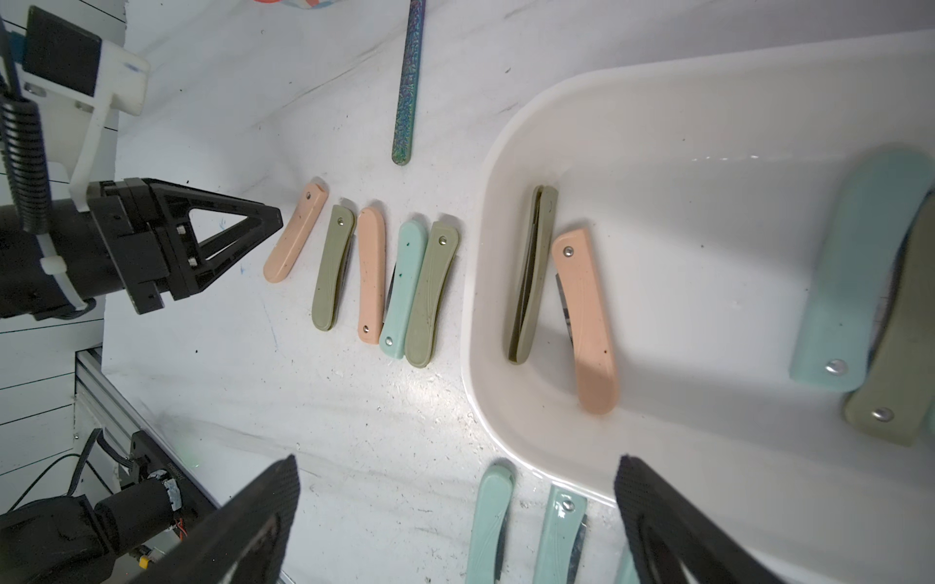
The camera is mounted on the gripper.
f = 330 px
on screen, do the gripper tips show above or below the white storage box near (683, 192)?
below

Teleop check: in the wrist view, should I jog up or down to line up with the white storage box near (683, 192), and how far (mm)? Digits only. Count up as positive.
54

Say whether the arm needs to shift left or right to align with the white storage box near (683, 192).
right

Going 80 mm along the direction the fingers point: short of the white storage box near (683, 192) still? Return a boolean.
true

